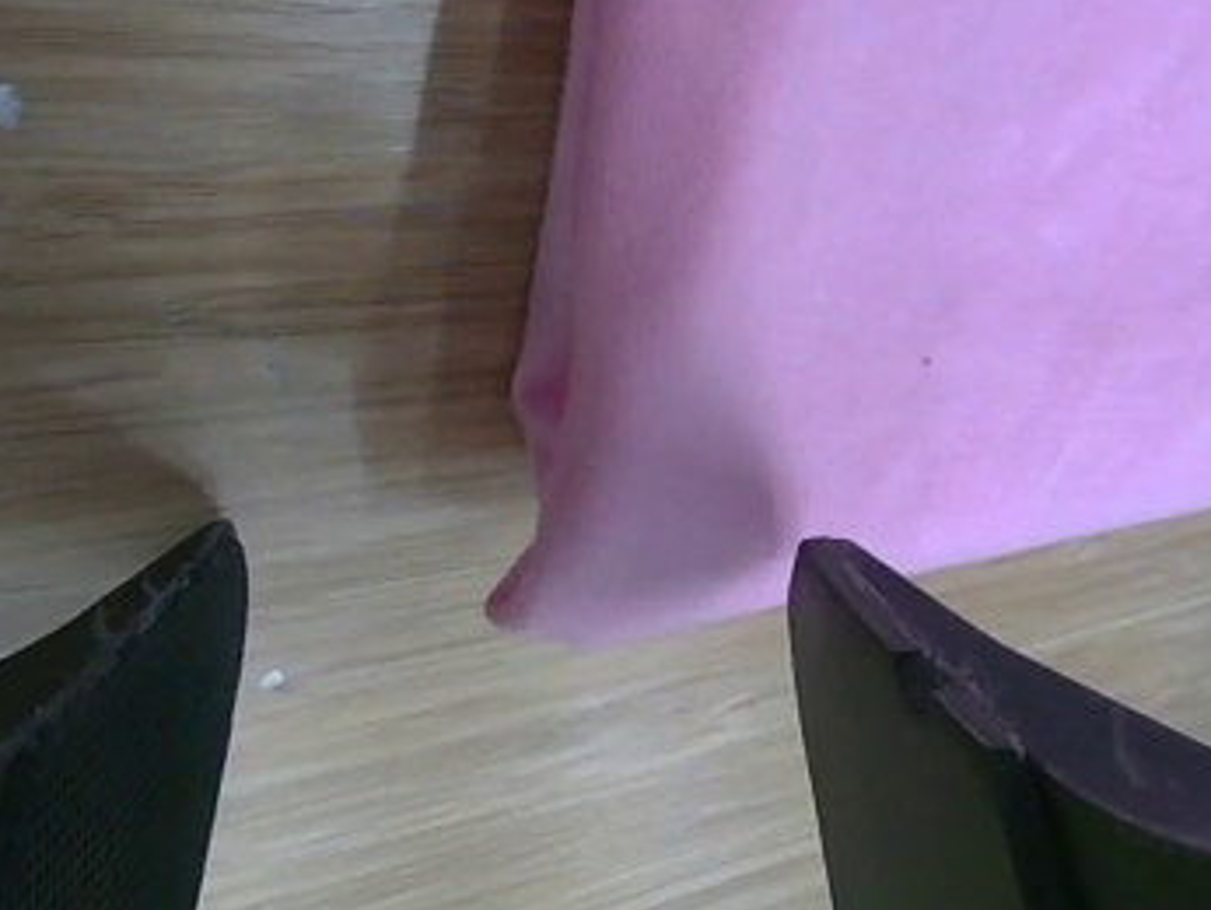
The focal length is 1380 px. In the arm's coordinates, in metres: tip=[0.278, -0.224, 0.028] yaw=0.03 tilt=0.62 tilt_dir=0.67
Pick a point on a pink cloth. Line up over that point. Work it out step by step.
Pink cloth: pixel (1118, 110)
Going straight down, the gripper lands at: (525, 557)
Error right in the image ≈ 0.083 m
Error up in the image ≈ 0.037 m
Image right, in the arm's axes = (cos(yaw), sin(yaw)) = (cos(0.03), sin(0.03)) = (1.000, 0.030)
Image up, in the arm's axes = (-sin(yaw), cos(yaw)) = (-0.030, 1.000)
Move = error right × image right + error up × image up = 0.083 × (1.000, 0.030) + 0.037 × (-0.030, 1.000) = (0.082, 0.039) m
Target = tip + move = (0.278, -0.224) + (0.082, 0.039) = (0.360, -0.185) m
Length of the move = √(0.082² + 0.039²) = 0.091 m
Lined up before moving (within 0.02 m)? 0.091 ≥ 0.02, so no
